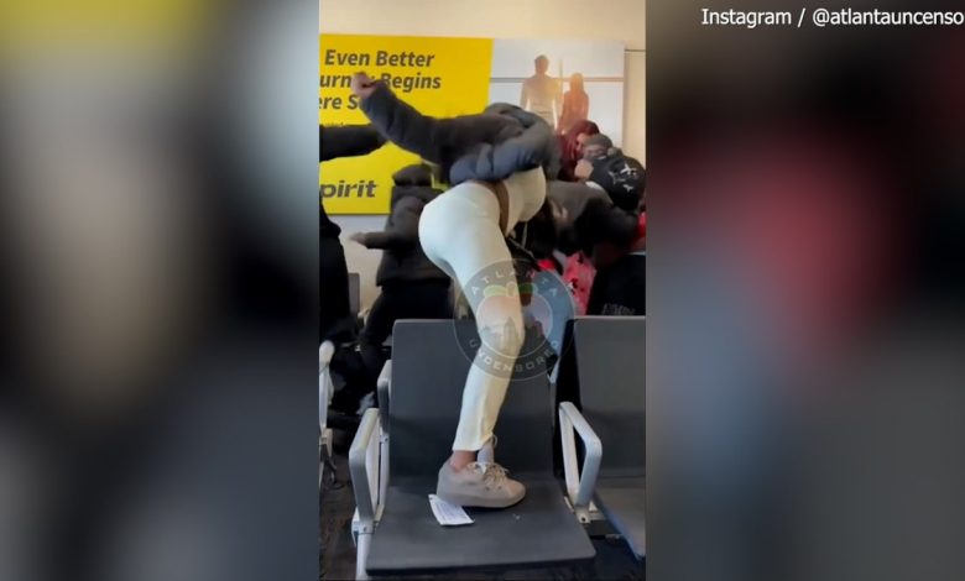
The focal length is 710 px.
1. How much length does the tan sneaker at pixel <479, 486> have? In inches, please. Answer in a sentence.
The estimated length of the tan sneaker at pixel <479, 486> is 10.7 in.
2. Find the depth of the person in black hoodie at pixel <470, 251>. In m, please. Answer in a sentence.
The person in black hoodie at pixel <470, 251> sits 2.220 m from the camera.
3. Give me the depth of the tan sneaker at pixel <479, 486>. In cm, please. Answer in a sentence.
The z-distance from the camera to the tan sneaker at pixel <479, 486> is 220.7 cm.
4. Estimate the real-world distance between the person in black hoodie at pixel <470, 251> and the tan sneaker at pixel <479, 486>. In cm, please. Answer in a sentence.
The direct distance between the person in black hoodie at pixel <470, 251> and the tan sneaker at pixel <479, 486> works out to 73.6 cm.
